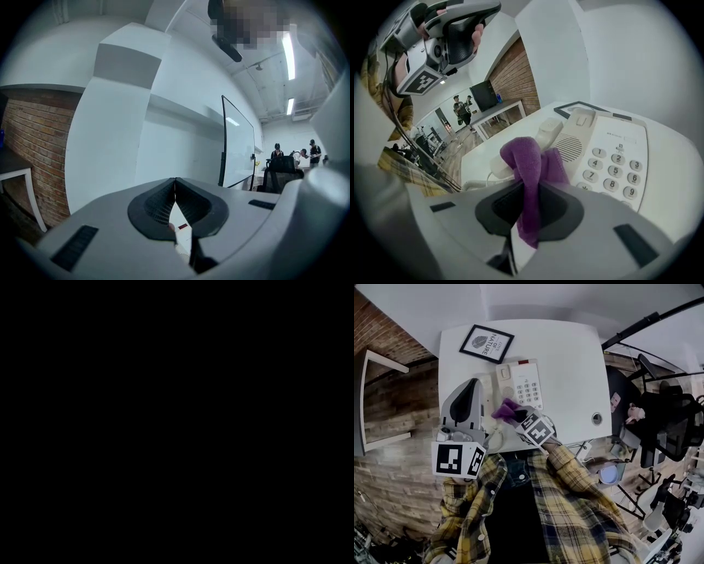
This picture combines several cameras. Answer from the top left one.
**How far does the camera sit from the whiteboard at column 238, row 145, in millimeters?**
Roughly 787 mm.

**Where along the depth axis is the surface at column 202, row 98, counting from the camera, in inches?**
About 30.5 in from the camera.

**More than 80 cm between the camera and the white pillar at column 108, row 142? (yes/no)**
No.

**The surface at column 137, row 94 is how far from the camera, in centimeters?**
Its depth is about 43.7 cm.

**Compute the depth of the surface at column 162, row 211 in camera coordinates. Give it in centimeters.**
Roughly 6.9 cm from the viewpoint.

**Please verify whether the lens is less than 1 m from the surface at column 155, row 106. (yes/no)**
Yes.

